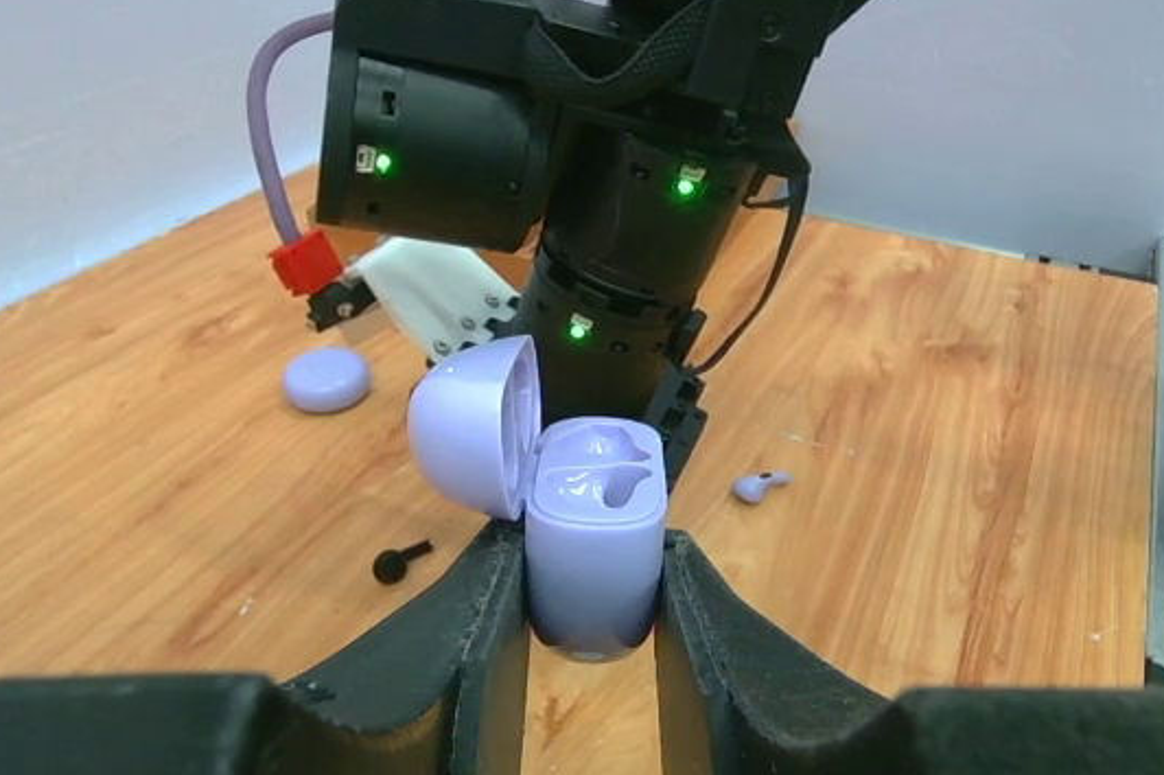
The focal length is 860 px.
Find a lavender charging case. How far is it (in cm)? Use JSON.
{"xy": [587, 478], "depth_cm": 12.6}
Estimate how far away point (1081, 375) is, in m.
0.52
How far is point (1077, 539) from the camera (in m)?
0.41
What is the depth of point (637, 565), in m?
0.12
